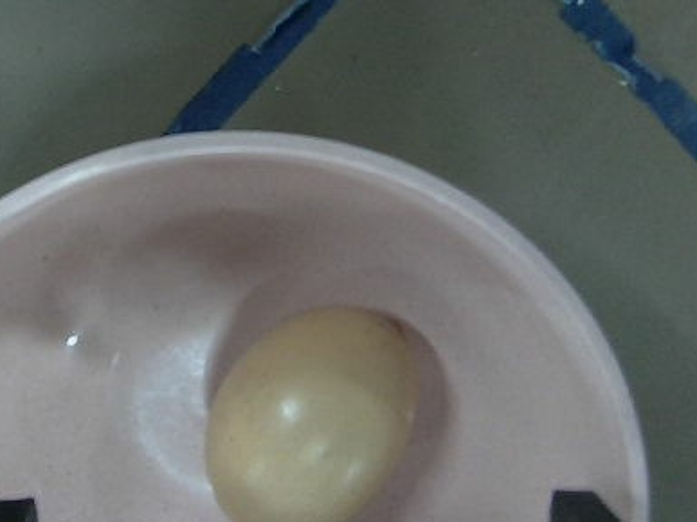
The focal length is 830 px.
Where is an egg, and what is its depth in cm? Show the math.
Location: (312, 413)
Edge pixels: (208, 422), (411, 422)
Size in the image = 411 − 208 = 203 px
Actual size ≈ 4.7 cm
Depth = focal length × actual size / size in the image = 830 × 4.7 / 203 = 19.2 cm
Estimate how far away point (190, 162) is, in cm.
15.4
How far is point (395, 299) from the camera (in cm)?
19.4
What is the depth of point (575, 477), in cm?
16.9
